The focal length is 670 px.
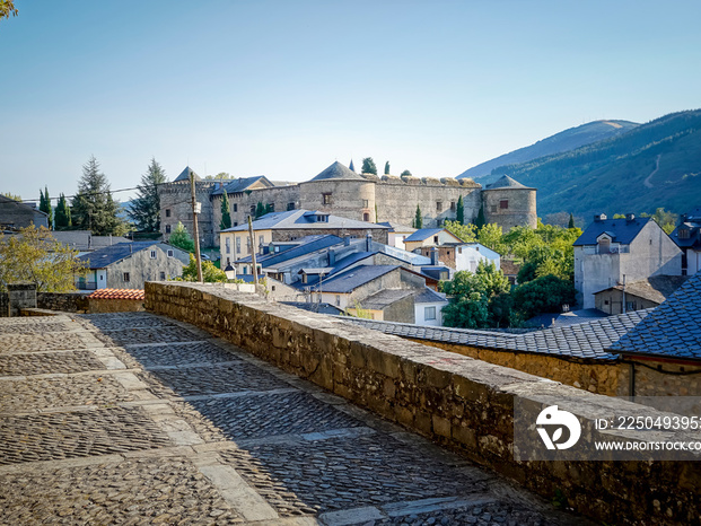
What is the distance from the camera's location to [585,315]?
44802 millimetres

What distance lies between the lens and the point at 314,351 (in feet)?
20.3

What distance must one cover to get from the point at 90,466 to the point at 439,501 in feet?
6.78

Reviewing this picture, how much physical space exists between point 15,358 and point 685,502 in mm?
6955

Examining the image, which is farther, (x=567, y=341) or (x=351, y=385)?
(x=567, y=341)

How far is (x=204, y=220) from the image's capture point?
77.9m

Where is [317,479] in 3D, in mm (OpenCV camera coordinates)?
(-184, 1212, 3772)

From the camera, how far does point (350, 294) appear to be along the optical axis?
39.6 meters

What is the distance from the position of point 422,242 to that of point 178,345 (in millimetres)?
58491

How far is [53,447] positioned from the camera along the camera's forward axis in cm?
434

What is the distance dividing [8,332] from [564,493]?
857cm

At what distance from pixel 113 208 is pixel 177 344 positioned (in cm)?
6390

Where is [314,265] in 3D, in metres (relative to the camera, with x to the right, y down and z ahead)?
(-2.65, 0.21, 49.33)

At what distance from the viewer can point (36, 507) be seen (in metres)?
3.37

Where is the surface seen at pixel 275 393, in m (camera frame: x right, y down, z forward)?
(-0.64, 1.13, 5.81)

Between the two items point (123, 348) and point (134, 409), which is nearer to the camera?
point (134, 409)

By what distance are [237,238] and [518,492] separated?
6042cm

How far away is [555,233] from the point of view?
79.4 m

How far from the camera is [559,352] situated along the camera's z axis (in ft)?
31.7

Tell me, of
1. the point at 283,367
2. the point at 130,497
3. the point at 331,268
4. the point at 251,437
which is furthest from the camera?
the point at 331,268

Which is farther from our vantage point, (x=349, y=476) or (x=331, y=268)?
(x=331, y=268)

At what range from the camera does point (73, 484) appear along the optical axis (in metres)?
3.67

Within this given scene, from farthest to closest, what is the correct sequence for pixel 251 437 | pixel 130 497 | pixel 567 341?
pixel 567 341
pixel 251 437
pixel 130 497
